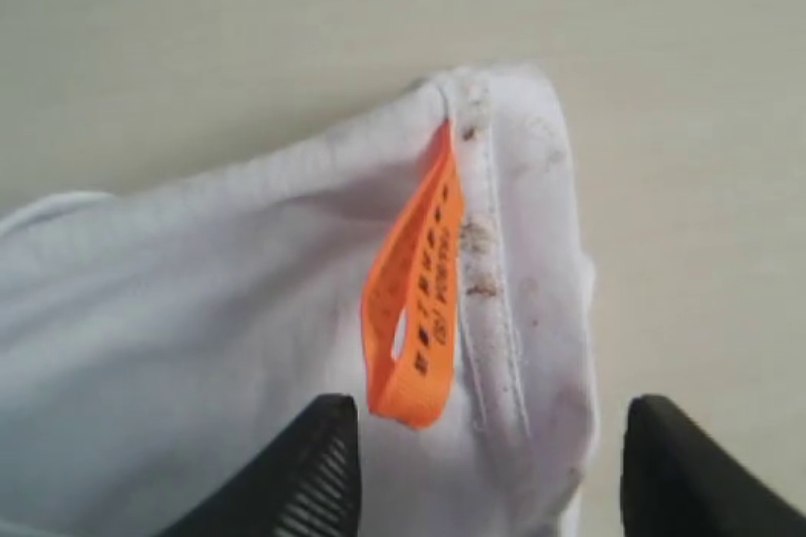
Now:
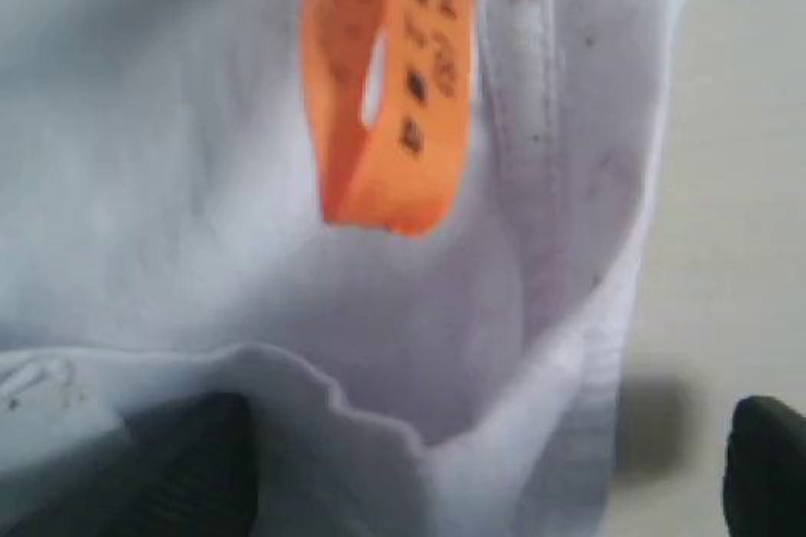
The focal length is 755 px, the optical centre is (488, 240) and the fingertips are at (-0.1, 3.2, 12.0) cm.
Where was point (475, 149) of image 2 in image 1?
[461, 402]
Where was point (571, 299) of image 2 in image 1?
[548, 497]
